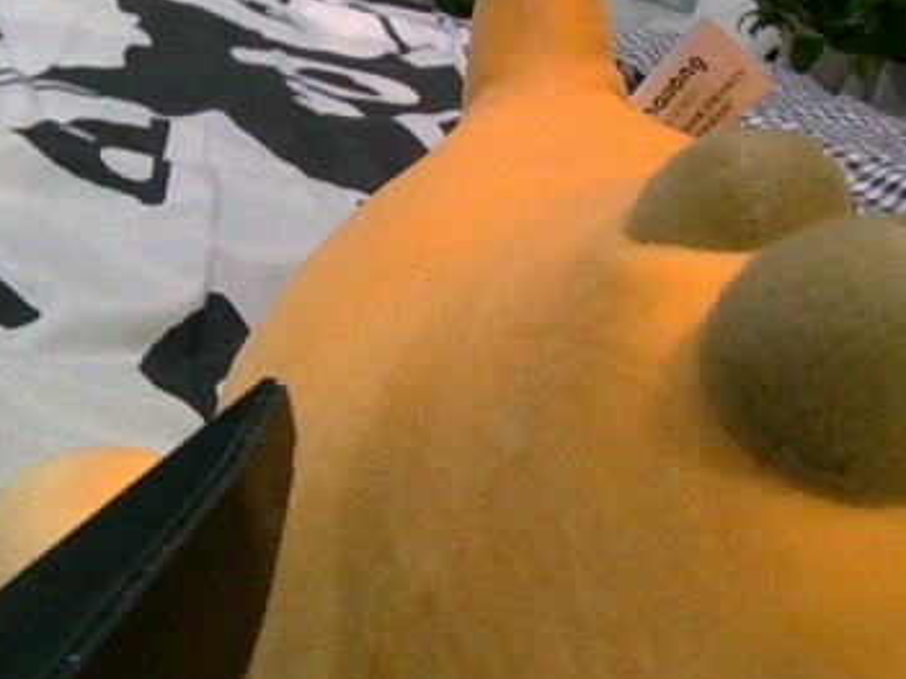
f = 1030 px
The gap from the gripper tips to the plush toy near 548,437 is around two centimetres.
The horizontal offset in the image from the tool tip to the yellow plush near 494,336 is two centimetres to the left.
